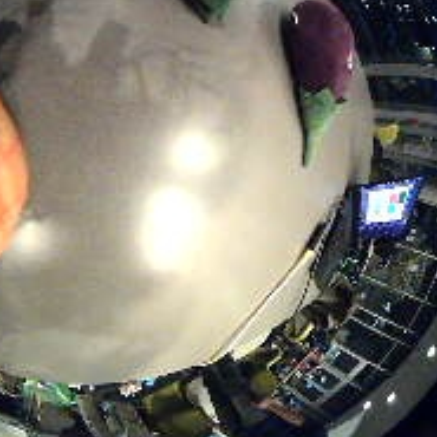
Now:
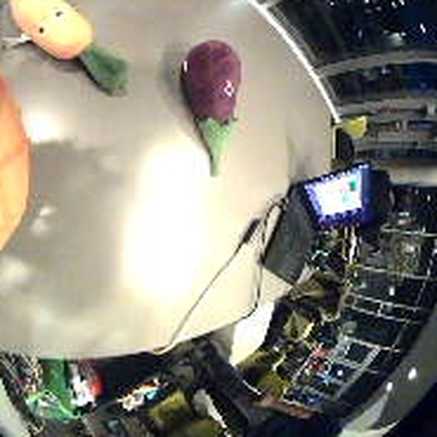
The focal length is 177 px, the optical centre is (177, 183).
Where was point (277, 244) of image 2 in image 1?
[328, 250]
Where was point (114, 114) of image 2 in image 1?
[208, 48]
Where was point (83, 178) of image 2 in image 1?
[154, 141]
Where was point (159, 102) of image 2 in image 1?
[259, 52]
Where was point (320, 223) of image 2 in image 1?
[360, 230]
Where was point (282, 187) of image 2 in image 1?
[341, 188]
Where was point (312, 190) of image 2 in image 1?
[368, 195]
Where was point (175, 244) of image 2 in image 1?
[254, 250]
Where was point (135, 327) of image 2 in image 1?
[182, 348]
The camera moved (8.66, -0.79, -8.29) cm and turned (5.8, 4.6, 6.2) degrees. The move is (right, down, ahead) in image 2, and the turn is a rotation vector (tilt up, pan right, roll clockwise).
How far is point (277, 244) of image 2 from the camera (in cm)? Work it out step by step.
Match in image 1: (328, 250)
Lens distortion: too large to triangulate
Estimated depth ≈ 42.0 cm
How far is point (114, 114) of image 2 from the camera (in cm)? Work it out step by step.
Match in image 1: (208, 48)
Lens distortion: too large to triangulate
Estimated depth ≈ 21.7 cm
